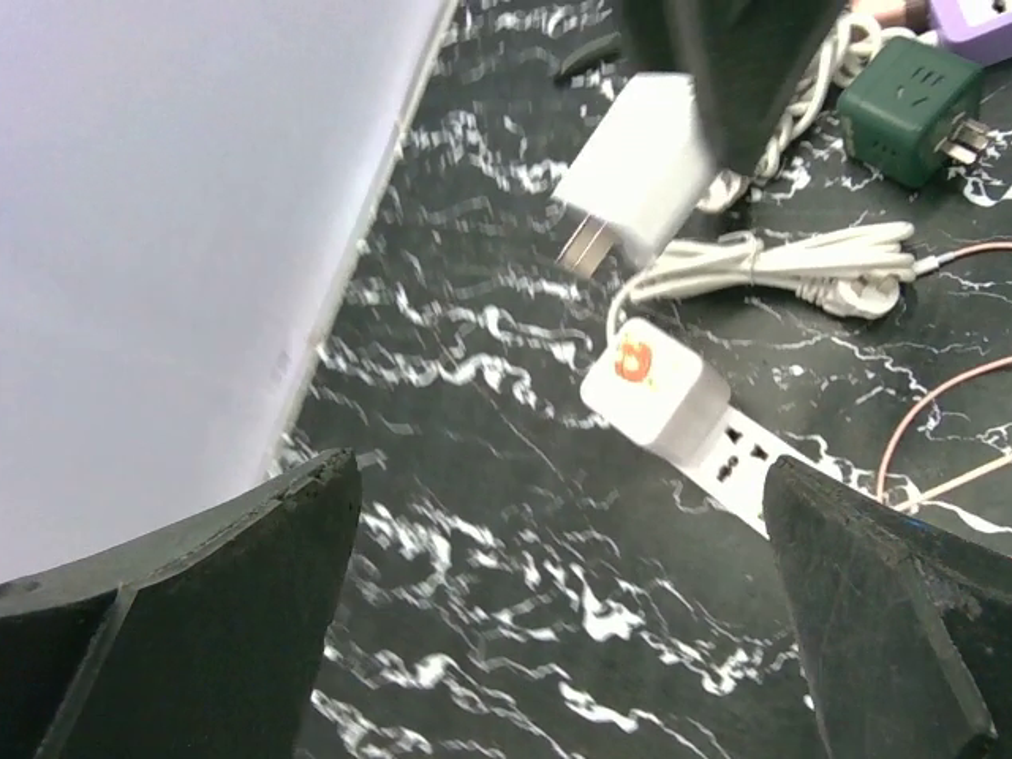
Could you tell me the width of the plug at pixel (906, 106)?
roughly 0.083 m
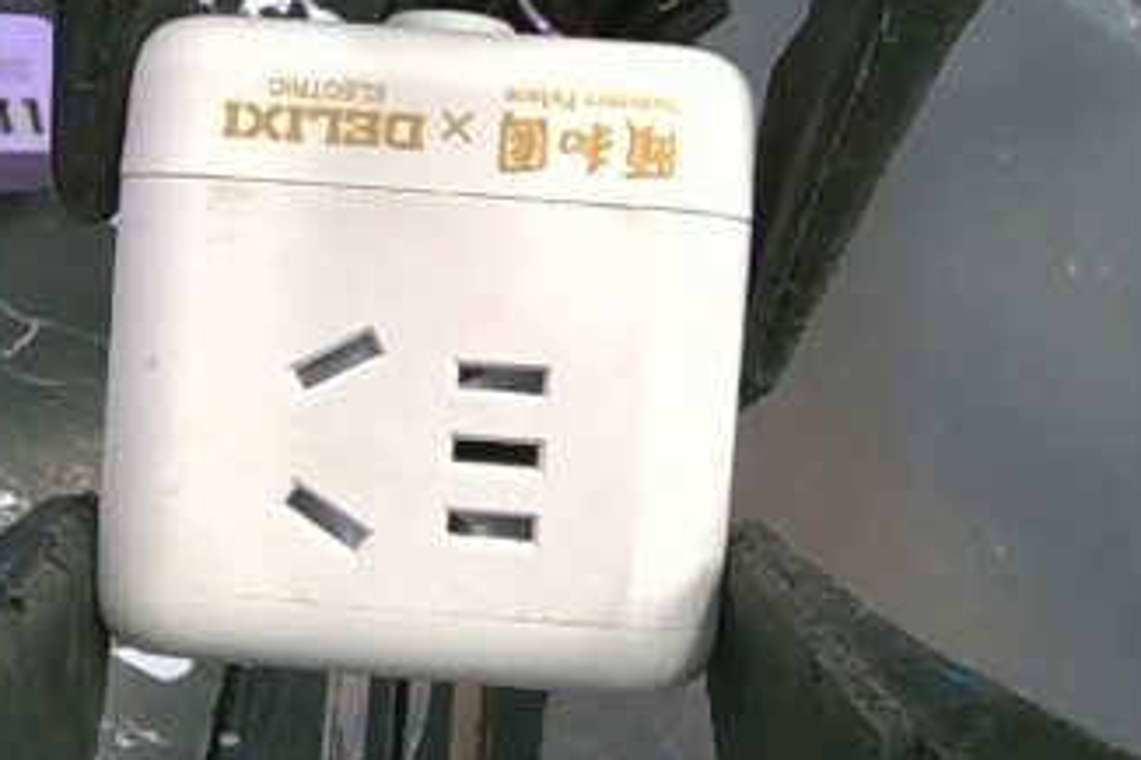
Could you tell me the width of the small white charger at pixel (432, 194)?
roughly 0.054 m
